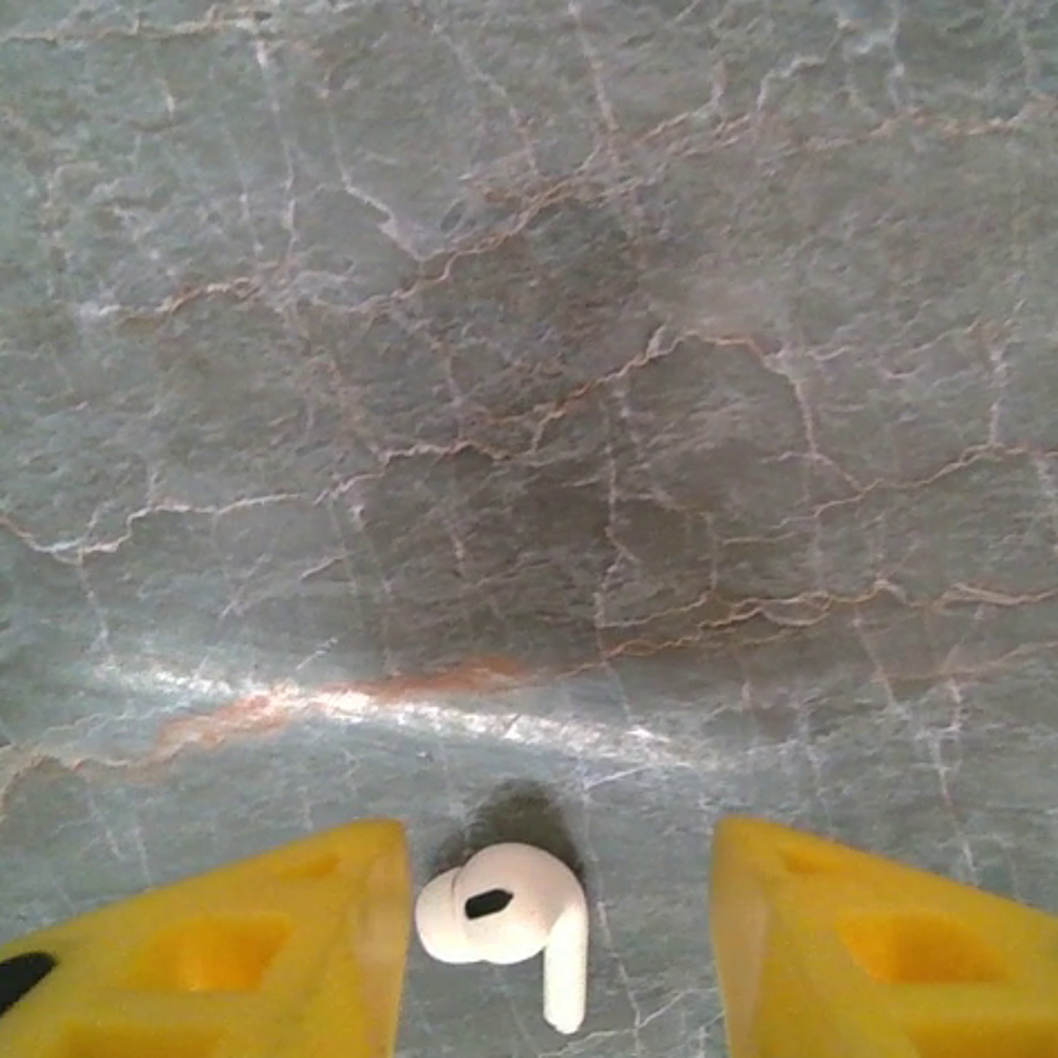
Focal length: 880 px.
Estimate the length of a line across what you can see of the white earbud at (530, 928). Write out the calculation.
Actual size ~ 2.5 cm
Edge pixels: (441, 876), (586, 961)
Apparent size = sqrt((586 - 441)**2 + (961 - 876)**2) = 168 px
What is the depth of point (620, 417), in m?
0.11
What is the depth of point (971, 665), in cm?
11.9
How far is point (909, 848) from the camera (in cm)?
12.7
